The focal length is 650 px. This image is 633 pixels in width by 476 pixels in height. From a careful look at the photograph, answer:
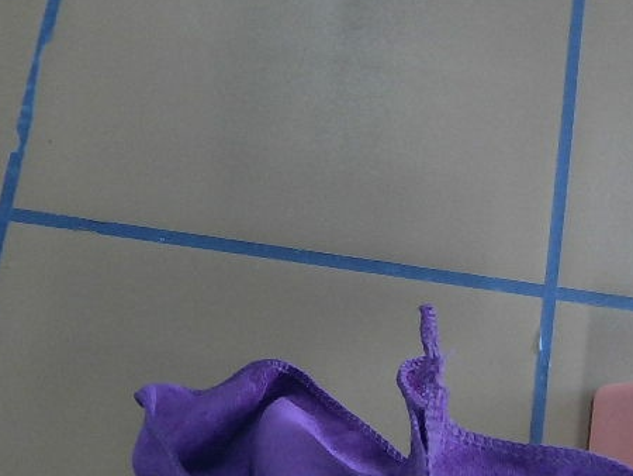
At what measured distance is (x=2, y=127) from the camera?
19.65 inches

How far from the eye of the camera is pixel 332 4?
1.713 ft

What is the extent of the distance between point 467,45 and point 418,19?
0.146ft

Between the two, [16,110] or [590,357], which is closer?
[590,357]

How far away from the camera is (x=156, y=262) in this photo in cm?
48.1

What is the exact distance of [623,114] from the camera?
1.667 feet

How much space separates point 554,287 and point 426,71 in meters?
0.20

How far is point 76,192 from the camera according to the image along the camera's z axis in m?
0.49

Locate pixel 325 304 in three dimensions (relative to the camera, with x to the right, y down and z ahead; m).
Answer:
(0.007, 0.049, 0.476)

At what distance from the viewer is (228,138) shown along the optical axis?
50.0cm

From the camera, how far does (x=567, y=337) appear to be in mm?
474

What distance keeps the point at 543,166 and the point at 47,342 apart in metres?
0.39

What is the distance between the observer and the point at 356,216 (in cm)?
48.9

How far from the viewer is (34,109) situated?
0.50m

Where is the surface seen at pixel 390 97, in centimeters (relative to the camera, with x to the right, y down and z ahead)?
(5.7, -10.8, 50.8)

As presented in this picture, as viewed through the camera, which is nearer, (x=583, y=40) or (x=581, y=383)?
(x=581, y=383)

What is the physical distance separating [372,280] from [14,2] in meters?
0.34

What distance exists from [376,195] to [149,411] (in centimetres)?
22.8

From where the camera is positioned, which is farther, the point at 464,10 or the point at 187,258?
the point at 464,10

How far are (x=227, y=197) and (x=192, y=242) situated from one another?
0.04 metres

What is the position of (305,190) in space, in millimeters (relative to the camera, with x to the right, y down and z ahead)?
(-8, -35, 493)
